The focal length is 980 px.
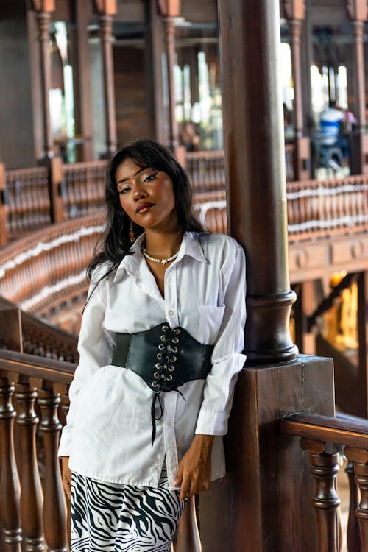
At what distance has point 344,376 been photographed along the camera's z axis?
16.5 metres

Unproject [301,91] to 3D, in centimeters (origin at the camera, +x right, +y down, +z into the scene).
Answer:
(207, -325, 1720)

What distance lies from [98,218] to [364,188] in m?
5.94

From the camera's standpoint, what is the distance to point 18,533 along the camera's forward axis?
370 cm

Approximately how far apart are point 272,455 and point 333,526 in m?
0.25

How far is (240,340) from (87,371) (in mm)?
458

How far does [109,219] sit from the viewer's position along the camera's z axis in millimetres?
2861

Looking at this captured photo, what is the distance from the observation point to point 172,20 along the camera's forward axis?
14641 millimetres

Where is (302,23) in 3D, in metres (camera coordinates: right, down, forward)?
(2.17, -4.61, 17.80)

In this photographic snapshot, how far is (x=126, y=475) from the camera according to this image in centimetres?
261

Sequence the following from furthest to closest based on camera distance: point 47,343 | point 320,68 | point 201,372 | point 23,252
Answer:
point 320,68
point 23,252
point 47,343
point 201,372

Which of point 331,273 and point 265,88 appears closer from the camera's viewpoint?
point 265,88

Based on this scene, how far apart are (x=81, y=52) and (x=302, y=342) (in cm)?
583

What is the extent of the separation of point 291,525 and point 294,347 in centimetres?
51

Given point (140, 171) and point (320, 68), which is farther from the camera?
point (320, 68)

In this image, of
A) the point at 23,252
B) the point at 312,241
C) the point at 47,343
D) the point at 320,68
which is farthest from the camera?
the point at 320,68

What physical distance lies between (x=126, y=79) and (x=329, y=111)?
13.6ft

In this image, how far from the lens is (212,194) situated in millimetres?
13516

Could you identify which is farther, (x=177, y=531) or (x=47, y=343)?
(x=47, y=343)

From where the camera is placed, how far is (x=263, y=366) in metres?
2.73

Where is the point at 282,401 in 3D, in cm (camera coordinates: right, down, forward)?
(27, 35, 273)

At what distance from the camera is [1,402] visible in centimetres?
369

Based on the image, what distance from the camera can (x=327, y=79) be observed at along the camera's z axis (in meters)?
21.5
